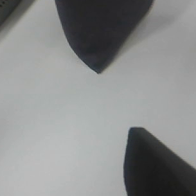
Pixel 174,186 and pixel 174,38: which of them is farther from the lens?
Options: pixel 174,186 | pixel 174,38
pixel 174,38
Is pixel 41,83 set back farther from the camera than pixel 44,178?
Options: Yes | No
Yes
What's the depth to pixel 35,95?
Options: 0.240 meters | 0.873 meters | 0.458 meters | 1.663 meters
0.458 meters
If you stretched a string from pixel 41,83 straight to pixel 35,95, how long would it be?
0.022 meters.
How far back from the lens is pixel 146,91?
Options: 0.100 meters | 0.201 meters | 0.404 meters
0.404 meters
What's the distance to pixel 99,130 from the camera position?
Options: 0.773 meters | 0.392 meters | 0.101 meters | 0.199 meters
0.392 meters
